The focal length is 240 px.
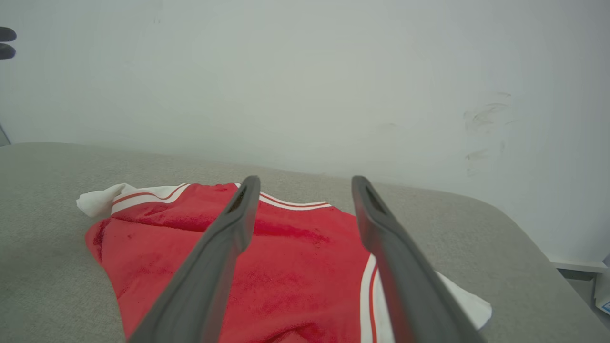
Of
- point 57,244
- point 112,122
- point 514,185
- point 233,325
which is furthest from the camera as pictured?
point 112,122

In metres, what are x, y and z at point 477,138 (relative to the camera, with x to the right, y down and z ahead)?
(0.398, -0.071, 0.528)

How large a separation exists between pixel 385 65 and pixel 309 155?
271 millimetres

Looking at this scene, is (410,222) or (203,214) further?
(410,222)

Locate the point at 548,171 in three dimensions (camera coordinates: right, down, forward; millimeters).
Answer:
(591, 5, 539)

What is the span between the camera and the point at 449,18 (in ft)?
1.414

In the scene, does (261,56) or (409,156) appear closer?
(261,56)

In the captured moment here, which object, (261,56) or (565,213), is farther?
(565,213)

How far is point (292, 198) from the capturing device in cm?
37.1

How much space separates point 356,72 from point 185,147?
1.629ft

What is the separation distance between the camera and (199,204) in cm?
31.2

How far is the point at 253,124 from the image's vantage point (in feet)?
1.937

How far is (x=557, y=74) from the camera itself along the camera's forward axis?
0.444 m

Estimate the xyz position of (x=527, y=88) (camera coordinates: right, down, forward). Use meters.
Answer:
(0.466, -0.168, 0.466)

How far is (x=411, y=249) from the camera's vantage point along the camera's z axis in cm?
7.1

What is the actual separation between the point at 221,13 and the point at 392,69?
38.1 centimetres

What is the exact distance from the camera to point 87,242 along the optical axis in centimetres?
25.1

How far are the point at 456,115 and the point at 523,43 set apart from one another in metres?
0.173

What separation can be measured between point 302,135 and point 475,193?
1.542 ft

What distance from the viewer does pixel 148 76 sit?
0.571m

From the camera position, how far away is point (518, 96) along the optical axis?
476 millimetres

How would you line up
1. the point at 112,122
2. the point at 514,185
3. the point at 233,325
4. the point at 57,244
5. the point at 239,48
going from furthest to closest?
the point at 112,122
the point at 514,185
the point at 239,48
the point at 57,244
the point at 233,325

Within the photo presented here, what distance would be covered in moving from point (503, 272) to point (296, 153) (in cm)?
46.1
